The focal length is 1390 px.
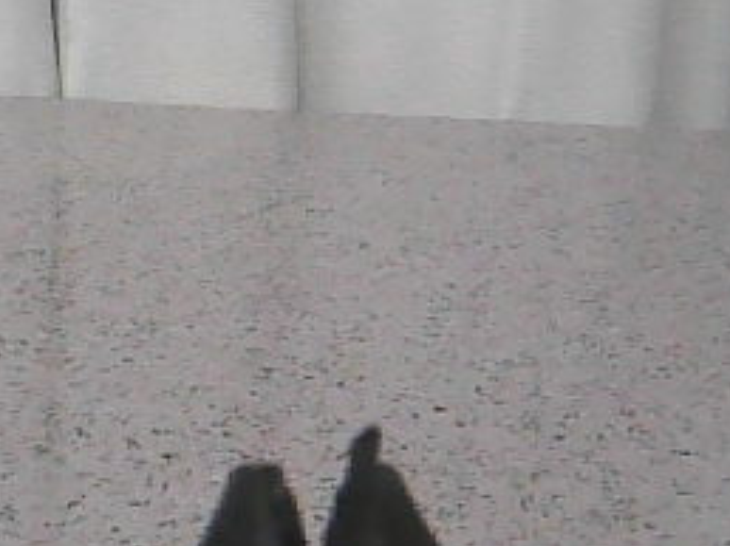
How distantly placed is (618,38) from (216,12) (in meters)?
0.175

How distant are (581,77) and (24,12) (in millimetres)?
246

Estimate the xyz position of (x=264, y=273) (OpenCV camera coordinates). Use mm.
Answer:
(-32, 0, 442)

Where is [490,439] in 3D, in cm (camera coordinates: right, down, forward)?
(3.1, 4.1, 35.2)

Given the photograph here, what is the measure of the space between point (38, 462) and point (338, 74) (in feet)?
1.121

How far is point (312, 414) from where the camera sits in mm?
360

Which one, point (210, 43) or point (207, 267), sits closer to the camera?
point (207, 267)

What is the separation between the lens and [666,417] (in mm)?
369

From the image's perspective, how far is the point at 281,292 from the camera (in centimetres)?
42.9

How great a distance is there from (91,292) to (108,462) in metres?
0.100

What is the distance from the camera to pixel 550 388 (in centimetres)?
37.9

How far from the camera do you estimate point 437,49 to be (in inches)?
24.57

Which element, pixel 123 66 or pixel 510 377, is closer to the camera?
pixel 510 377

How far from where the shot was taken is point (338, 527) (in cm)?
10.2

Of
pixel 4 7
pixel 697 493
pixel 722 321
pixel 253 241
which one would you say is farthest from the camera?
pixel 4 7

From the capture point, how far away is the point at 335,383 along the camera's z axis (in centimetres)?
37.6

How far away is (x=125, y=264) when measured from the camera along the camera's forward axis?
445mm

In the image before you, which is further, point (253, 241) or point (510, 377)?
point (253, 241)

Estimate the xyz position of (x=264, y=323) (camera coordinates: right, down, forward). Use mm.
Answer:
(-29, 15, 410)

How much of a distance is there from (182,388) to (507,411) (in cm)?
8.5

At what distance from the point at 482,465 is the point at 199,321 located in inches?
4.17

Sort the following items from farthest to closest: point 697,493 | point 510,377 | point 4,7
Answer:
point 4,7
point 510,377
point 697,493

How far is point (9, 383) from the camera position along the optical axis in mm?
369
